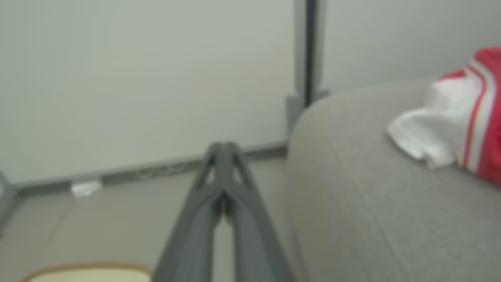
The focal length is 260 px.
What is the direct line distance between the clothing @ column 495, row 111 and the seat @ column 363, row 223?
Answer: 14.4 centimetres
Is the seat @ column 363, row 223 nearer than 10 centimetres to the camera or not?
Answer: no
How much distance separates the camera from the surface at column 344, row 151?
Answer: 33.2 centimetres
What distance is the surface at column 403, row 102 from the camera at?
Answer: 37.2 centimetres
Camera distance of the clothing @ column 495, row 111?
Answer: 22.1 centimetres
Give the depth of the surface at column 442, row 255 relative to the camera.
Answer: 20.1 centimetres
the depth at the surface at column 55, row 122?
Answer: 65.7 centimetres
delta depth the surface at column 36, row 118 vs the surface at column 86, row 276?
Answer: 21.1 centimetres
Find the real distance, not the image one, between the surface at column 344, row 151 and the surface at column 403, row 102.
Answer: 12.2 centimetres
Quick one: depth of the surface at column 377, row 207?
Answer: 25.4 centimetres
